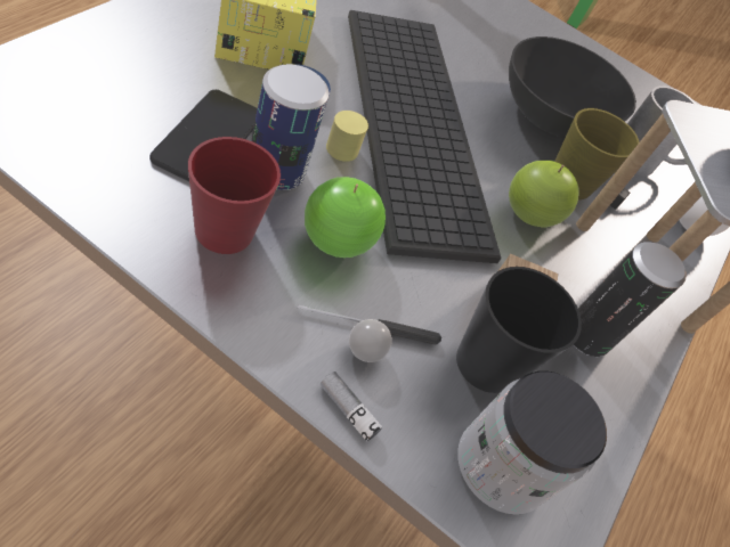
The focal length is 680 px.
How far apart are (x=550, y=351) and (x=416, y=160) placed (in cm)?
32.0

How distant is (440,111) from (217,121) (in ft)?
0.948

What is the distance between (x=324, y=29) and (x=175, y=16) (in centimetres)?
20.3

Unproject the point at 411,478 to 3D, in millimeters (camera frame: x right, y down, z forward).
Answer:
(39, 175, 584)

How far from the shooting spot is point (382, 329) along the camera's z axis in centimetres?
62.0

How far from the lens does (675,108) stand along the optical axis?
2.308 feet

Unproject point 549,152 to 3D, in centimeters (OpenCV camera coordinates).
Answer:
(24.5, -16.2, 91.7)

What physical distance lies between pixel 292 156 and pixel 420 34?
0.383 metres

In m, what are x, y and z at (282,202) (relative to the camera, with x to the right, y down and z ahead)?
(-0.089, -0.077, 0.732)

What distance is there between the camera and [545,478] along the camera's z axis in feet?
1.710

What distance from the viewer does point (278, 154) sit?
694mm

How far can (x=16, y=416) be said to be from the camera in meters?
1.141

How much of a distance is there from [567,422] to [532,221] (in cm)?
31.3

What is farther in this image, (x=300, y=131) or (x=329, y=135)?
(x=329, y=135)

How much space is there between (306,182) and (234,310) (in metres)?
0.193

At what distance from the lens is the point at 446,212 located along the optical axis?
768 mm

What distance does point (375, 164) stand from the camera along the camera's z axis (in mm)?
791

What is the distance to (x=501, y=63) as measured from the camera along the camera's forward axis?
1.017m

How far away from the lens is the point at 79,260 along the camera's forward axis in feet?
4.447
